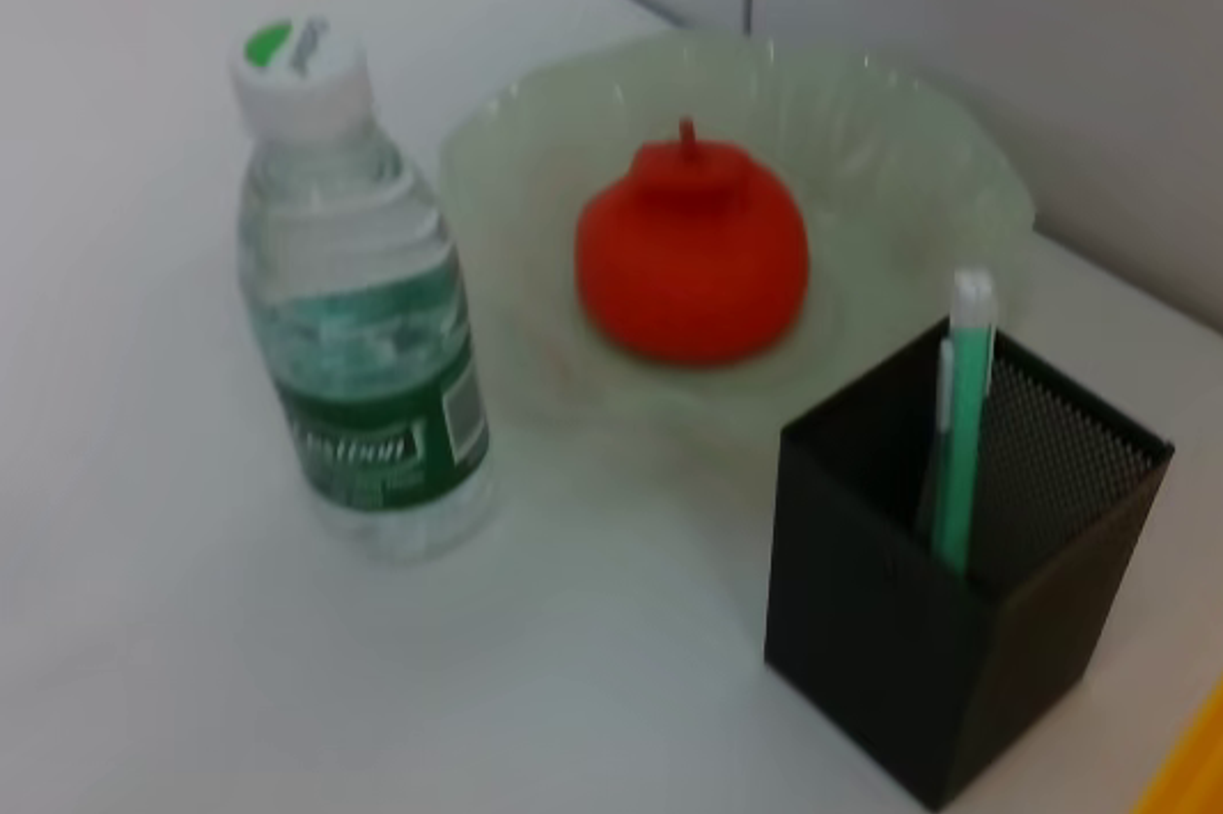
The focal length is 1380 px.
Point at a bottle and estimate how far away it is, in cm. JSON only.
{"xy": [356, 338], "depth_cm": 38.1}
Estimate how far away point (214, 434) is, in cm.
49.2
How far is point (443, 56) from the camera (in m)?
0.66
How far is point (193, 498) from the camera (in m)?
0.47
